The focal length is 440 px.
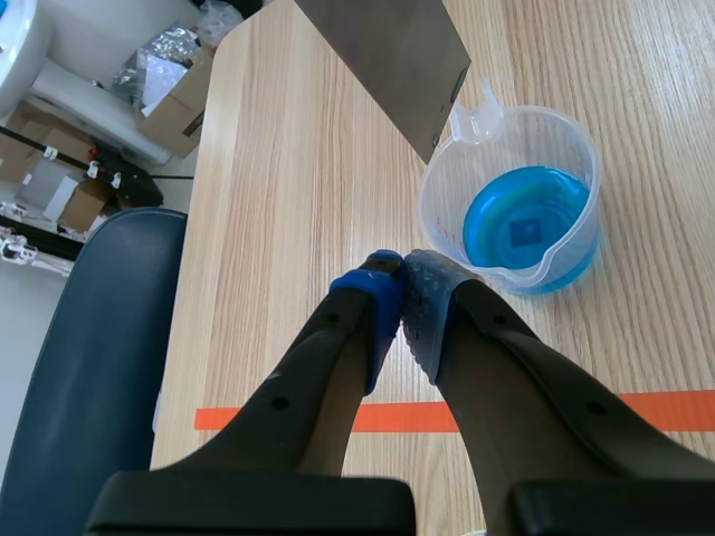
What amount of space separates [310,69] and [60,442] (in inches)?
19.56

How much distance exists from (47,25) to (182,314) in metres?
1.986

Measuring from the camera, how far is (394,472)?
299 millimetres

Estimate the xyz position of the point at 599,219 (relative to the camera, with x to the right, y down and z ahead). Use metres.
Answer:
(0.150, -0.036, 0.275)

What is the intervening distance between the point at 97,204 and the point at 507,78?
7.331 feet

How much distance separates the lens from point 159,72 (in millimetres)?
2075

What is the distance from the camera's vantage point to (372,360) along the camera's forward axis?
107mm

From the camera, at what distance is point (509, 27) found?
360 millimetres

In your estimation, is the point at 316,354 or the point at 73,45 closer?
the point at 316,354

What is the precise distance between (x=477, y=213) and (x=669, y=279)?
0.114m

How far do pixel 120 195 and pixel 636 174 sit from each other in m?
2.245

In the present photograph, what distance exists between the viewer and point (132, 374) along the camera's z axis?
20.59 inches

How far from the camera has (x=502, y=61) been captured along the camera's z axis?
13.93 inches

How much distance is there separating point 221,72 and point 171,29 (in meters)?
1.902

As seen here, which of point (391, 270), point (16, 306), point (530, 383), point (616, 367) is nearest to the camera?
point (530, 383)

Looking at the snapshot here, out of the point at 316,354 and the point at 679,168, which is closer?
the point at 316,354

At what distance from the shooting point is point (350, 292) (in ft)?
0.330

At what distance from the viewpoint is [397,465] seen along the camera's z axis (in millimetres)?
300

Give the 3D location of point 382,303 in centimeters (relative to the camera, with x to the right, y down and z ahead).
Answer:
(0.5, 0.6, 10.5)

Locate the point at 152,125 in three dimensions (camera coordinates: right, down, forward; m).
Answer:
(-0.999, -0.721, 2.086)

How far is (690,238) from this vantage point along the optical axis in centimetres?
24.5

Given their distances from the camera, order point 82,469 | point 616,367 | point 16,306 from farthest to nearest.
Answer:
point 16,306 → point 82,469 → point 616,367

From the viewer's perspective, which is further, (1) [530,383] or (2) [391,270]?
(2) [391,270]
